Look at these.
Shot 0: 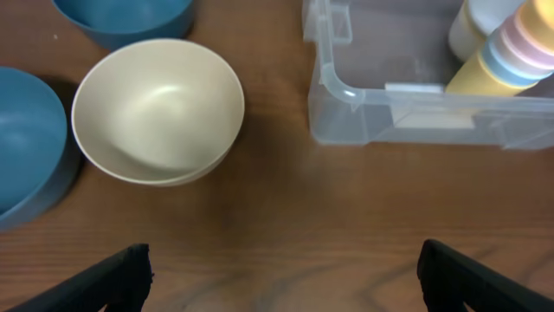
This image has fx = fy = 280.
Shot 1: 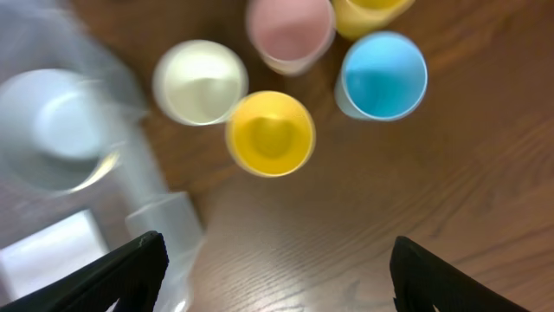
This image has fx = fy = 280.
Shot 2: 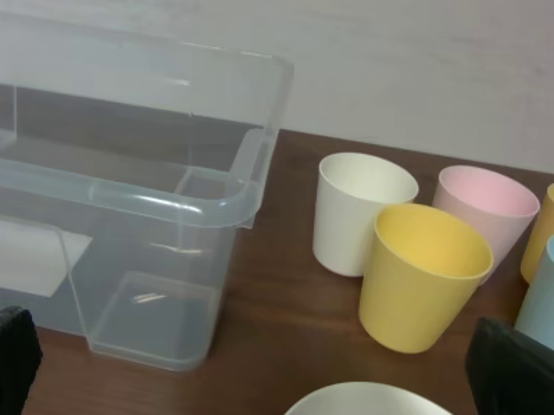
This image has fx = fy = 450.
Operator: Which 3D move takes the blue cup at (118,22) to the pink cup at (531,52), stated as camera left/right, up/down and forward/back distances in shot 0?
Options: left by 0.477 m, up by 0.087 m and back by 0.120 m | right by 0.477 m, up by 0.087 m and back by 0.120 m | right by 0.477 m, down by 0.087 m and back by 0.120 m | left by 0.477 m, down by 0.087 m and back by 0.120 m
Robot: right by 0.477 m, down by 0.087 m and back by 0.120 m
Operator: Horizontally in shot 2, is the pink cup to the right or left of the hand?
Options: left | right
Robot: right
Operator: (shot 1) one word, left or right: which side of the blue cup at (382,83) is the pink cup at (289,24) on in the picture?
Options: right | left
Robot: left
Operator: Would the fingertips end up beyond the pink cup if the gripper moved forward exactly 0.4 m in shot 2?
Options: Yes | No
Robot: Yes
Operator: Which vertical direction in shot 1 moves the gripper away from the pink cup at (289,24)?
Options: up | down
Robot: down
